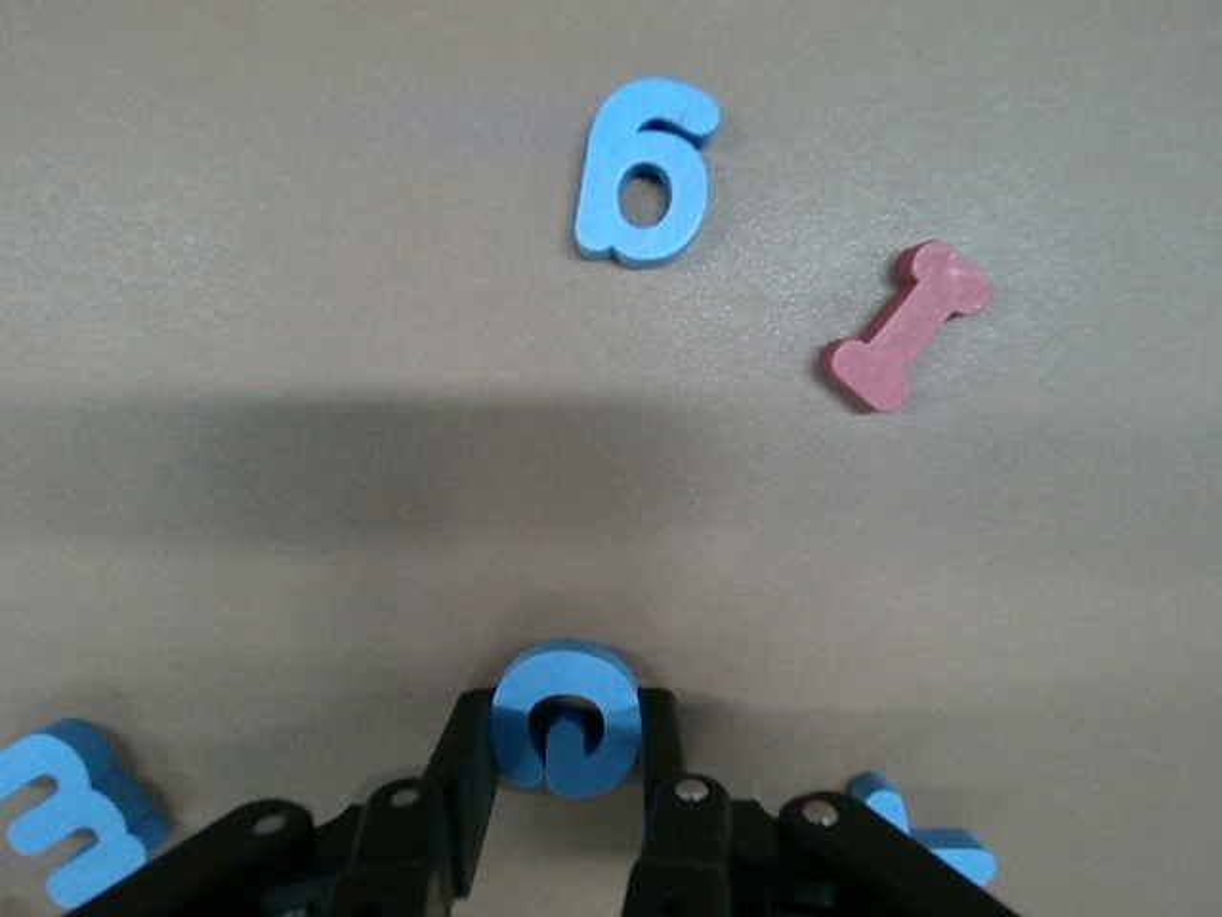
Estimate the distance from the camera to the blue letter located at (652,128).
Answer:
13.9 cm.
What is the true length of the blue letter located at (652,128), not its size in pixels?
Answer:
3.4 cm.
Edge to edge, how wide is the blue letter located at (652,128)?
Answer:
2.2 cm.
